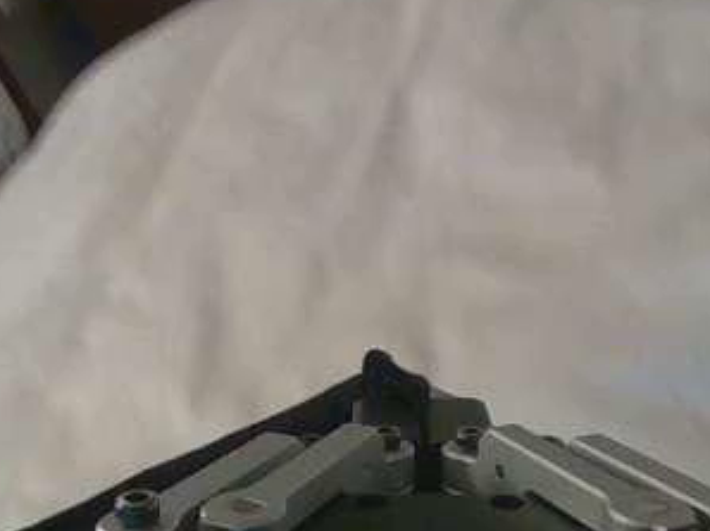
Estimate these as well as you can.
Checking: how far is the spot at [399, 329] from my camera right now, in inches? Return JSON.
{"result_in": 18.7}
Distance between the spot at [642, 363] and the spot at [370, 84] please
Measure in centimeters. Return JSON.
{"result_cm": 44.1}
